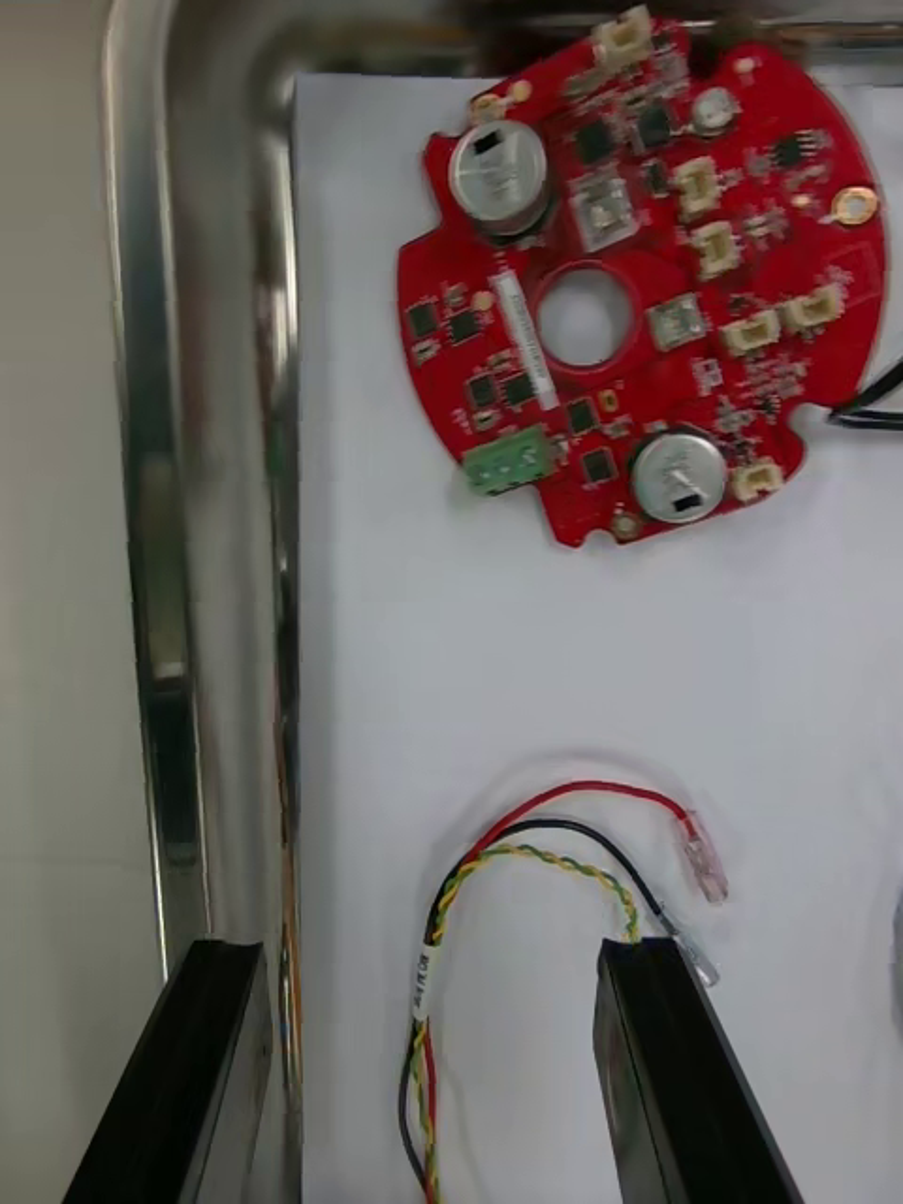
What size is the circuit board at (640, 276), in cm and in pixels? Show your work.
Actual size: about 9.0 cm
Opposite edges: (526, 72), (764, 495)
Apparent size = sqrt((764 - 526)^2 + (495 - 72)^2) = 485 px
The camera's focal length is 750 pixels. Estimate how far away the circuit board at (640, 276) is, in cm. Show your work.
Distance from the camera = focal length * actual size / apparent size = 750 * 9.0 / 485 = 13.9 cm
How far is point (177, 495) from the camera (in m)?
0.138
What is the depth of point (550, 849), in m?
0.178
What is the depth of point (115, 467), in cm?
16.8
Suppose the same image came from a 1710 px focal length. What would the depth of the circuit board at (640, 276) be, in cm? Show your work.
Distance from the camera = focal length * actual size / apparent size = 1710 * 9.0 / 485 = 31.7 cm
